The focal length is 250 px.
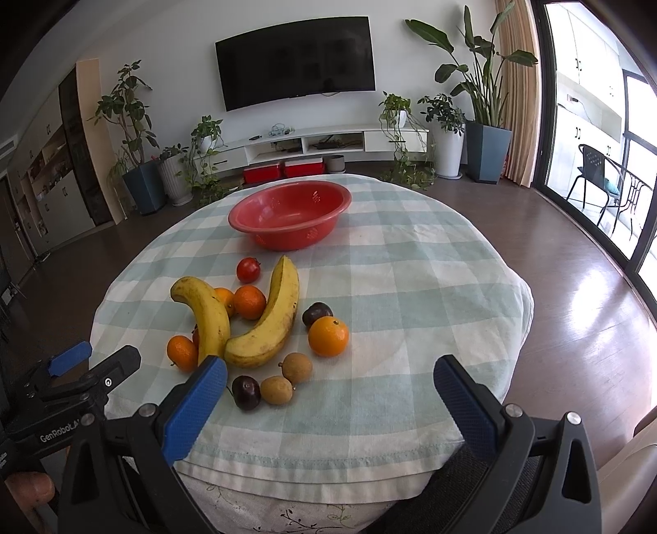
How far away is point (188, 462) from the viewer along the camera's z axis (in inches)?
5.32

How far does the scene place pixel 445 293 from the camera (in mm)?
251

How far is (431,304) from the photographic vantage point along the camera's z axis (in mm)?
243

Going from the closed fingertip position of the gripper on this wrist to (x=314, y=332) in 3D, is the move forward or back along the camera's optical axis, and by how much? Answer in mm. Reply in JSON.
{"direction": "forward", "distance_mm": 71}

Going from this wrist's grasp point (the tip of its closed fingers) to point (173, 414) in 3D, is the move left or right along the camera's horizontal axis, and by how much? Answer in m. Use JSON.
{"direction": "left", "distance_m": 0.050}

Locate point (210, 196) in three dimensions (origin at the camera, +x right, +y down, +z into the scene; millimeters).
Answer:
(-1035, -772, 1925)

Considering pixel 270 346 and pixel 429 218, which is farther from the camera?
pixel 429 218

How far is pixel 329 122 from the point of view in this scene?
6.341ft

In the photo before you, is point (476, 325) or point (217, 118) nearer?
point (476, 325)

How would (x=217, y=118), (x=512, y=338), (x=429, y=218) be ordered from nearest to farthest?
(x=512, y=338) → (x=429, y=218) → (x=217, y=118)

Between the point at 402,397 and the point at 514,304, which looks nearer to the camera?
the point at 402,397

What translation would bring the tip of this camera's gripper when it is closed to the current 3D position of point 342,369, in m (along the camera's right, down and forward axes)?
(0.010, 0.032, 0.070)

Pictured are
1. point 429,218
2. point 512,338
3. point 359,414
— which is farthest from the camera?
point 429,218

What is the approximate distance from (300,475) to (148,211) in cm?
281.6

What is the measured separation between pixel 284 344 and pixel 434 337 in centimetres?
13.7

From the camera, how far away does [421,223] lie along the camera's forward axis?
371mm

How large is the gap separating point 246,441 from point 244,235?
321 mm

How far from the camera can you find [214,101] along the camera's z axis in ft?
5.545

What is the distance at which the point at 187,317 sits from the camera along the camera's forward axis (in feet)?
0.858

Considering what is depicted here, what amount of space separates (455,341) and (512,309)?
0.281 ft

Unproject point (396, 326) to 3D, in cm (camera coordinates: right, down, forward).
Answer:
(6.2, 3.8, 22.7)

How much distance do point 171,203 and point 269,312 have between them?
8.830 ft

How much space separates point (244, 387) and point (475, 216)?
166.9 centimetres

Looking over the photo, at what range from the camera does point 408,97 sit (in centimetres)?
168.0

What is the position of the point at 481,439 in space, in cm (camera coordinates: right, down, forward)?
(4.9, 5.0, 5.9)

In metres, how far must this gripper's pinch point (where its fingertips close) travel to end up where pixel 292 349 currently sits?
0.099

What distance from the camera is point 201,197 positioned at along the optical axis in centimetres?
208.1
